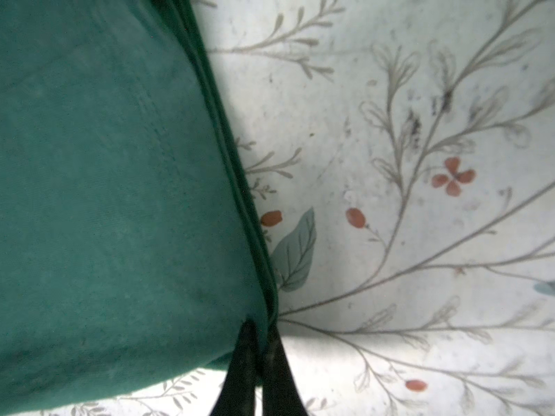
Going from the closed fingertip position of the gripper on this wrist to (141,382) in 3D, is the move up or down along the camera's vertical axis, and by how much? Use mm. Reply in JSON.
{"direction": "down", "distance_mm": 29}

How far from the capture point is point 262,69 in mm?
78

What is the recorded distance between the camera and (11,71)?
7.4cm

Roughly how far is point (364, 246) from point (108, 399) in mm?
144

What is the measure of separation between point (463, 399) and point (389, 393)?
27 millimetres

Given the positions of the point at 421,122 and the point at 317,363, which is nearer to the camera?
the point at 421,122

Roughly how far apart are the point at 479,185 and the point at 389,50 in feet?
0.167

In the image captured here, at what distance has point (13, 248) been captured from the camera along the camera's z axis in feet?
0.288

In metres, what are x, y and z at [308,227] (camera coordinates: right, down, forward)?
(0.011, 0.007, 0.090)

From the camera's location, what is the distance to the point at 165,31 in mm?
73

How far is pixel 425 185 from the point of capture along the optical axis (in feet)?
0.274

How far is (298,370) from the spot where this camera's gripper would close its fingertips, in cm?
2.6

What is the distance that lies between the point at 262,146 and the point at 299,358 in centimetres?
8.5

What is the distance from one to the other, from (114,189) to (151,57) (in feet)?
0.147

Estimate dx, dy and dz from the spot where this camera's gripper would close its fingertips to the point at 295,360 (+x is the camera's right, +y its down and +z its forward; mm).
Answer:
(16, 13, 8)

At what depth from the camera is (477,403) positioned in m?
0.101

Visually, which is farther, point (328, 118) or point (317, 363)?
point (317, 363)

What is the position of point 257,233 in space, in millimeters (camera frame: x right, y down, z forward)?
(-8, 9, 90)

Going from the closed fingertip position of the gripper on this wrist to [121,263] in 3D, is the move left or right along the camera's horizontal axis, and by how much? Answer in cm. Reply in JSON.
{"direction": "left", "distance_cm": 5.3}

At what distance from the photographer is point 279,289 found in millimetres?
96

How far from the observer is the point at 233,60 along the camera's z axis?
7.8cm

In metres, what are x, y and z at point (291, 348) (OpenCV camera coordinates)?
(0.006, 0.056, 0.102)

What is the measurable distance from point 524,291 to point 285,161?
0.309ft

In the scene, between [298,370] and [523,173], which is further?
[298,370]

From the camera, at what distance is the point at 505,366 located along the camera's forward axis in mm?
96
